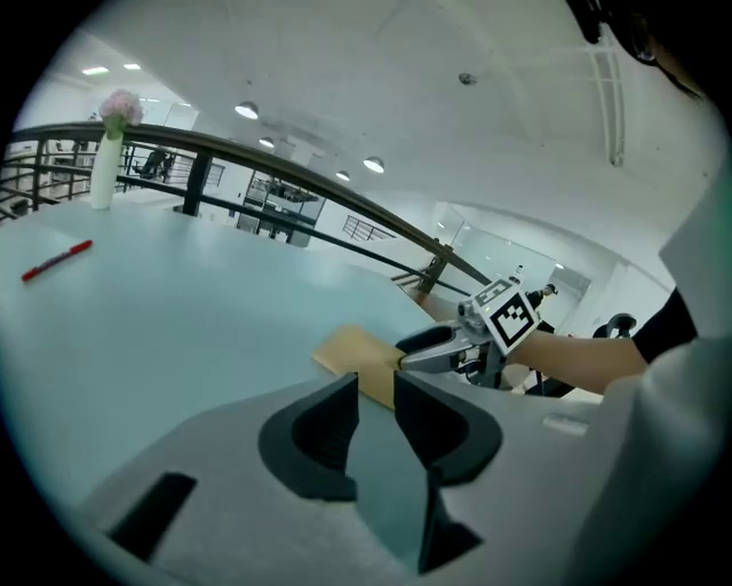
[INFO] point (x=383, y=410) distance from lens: 17.8 cm
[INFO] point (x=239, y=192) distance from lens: 557.4 cm
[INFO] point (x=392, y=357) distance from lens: 24.7 cm
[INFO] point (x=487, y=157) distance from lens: 239.6 cm
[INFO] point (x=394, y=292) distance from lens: 62.0 cm
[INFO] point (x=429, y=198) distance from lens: 372.9 cm
